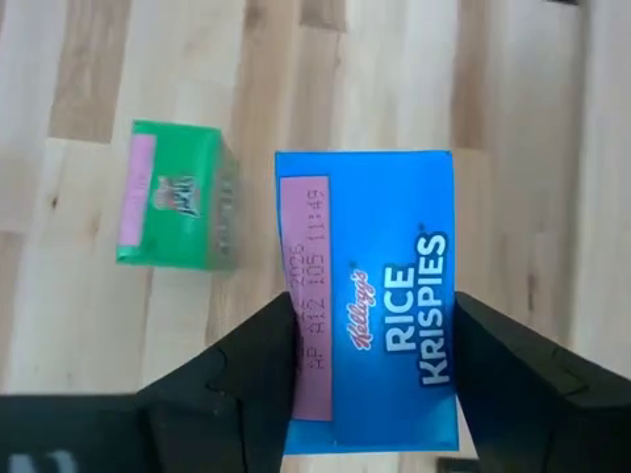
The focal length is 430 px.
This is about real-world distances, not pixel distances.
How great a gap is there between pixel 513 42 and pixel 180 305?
350 millimetres

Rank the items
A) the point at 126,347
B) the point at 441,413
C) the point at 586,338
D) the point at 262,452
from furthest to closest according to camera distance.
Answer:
the point at 586,338 > the point at 126,347 > the point at 441,413 > the point at 262,452

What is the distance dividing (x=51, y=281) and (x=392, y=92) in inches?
11.82

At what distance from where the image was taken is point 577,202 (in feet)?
1.15

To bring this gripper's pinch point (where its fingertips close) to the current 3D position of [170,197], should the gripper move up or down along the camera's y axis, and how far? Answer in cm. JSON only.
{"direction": "up", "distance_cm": 3.8}

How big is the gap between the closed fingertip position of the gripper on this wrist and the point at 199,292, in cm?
23.9

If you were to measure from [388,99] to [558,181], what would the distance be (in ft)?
0.52

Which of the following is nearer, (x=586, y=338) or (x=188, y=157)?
(x=188, y=157)

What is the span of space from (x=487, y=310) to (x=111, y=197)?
305 mm

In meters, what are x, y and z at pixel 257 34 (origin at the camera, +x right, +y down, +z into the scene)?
(-0.047, -0.162, 0.341)

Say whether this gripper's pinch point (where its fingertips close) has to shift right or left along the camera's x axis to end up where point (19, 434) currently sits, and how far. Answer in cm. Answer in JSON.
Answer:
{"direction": "left", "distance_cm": 3.9}

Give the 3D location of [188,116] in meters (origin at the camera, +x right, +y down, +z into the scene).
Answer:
(-0.098, -0.093, 0.333)

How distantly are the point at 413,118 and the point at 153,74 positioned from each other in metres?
0.21

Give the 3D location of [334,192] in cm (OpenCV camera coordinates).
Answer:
(0.4, -1.0, 9.6)

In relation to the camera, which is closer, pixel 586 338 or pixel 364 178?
pixel 364 178

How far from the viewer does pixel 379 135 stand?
0.34 m

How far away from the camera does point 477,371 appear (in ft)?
0.27

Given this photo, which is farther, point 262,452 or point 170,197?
point 170,197

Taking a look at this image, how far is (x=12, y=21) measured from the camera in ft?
1.07

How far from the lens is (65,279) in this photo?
317 millimetres

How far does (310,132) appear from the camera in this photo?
0.34 metres

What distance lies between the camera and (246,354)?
0.233 feet

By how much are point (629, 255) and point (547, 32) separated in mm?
205

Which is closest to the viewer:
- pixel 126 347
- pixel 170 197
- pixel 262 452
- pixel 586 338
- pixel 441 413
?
pixel 262 452

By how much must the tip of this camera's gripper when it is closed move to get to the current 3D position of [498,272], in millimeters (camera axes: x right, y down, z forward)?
(136, 10, 233)

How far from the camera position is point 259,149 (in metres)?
0.34

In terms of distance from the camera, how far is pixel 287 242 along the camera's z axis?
9.7cm
